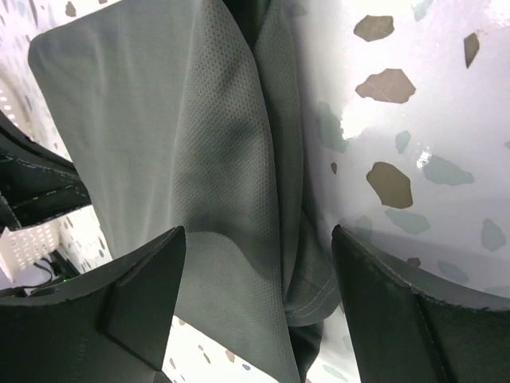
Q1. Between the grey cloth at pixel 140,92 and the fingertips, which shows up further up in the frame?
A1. The grey cloth at pixel 140,92

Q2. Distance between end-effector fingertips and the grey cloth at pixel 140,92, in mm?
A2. Around 112 mm

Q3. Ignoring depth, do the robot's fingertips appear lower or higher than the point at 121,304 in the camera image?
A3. Higher

